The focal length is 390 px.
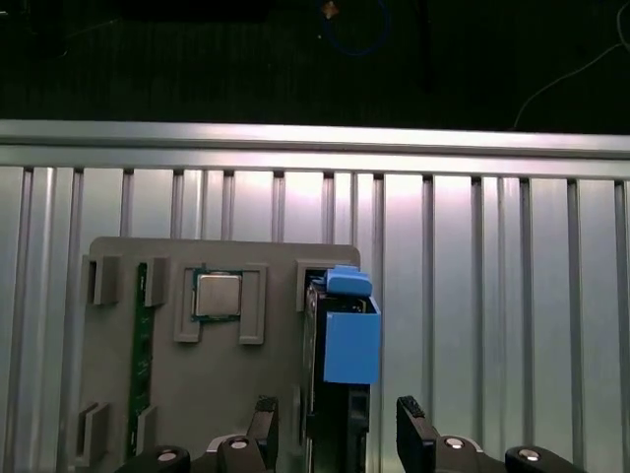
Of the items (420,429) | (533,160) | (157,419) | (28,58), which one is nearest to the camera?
(420,429)

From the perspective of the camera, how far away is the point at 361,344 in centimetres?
14.6

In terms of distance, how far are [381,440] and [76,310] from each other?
10.05 inches

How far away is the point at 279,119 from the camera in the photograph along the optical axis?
1.11m

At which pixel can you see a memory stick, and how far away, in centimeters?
[141, 345], 27.3 centimeters

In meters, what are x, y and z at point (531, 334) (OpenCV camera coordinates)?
(0.170, 0.074, 0.304)

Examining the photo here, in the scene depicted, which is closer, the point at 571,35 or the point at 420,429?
the point at 420,429

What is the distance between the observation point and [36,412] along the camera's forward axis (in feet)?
0.96

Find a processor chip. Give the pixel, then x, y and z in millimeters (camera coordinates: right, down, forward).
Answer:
(218, 295), at (-71, 40, 285)

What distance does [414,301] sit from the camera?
30.4cm

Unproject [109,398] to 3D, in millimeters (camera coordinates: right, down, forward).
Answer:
(-153, 117, 287)

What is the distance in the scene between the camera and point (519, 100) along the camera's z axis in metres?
1.13

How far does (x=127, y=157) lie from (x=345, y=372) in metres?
0.25

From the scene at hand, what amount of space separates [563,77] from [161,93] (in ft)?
3.87

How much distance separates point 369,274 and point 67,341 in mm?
237

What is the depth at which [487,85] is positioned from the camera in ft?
3.70

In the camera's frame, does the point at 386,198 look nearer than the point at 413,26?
Yes

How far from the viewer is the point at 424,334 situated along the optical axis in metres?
0.31

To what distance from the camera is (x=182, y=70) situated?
1121 millimetres

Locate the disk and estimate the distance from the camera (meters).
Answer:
(340, 341), 0.145 meters
